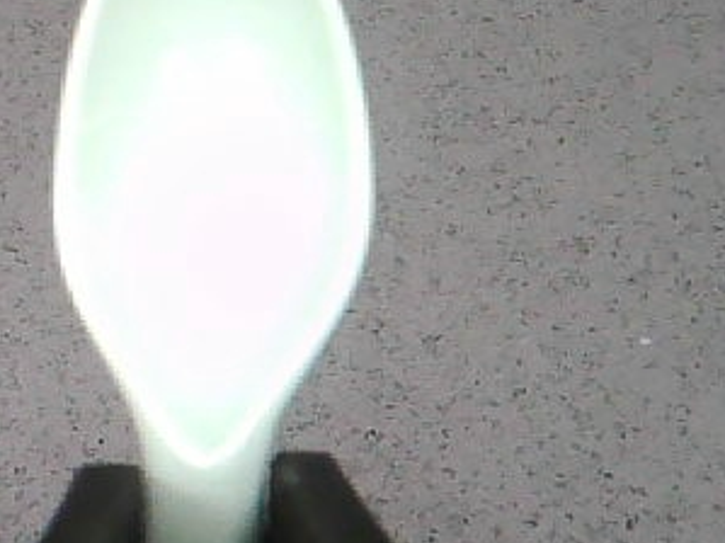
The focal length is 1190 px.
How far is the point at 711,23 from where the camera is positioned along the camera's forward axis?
0.54m

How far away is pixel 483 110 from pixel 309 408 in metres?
0.15

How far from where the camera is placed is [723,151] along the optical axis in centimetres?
50.7

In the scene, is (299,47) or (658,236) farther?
(658,236)

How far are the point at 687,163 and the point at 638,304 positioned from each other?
73 mm

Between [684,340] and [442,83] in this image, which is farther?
[442,83]

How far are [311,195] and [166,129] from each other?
0.056 feet

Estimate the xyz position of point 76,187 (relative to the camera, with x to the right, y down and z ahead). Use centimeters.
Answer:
(-3.0, -0.9, 12.3)

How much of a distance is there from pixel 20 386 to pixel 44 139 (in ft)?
0.35

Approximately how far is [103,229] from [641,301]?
365 millimetres

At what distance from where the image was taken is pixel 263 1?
0.402ft

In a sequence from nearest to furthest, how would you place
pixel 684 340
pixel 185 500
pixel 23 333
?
pixel 185 500, pixel 23 333, pixel 684 340

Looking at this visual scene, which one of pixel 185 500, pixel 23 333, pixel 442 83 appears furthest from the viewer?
pixel 442 83

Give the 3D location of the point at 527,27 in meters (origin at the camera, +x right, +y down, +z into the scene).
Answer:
(0.070, -0.105, 0.526)

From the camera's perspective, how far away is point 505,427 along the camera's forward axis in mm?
429

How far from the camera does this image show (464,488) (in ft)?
1.36

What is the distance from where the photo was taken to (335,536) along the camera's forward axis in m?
0.10

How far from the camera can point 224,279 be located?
12.3 centimetres

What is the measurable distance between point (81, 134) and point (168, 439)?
0.04 meters

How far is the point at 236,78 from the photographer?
0.408 ft

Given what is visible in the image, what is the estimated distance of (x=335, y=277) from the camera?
0.400 feet

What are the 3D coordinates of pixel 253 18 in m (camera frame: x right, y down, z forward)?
(-0.011, -0.027, 0.123)

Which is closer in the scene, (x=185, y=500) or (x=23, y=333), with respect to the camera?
(x=185, y=500)
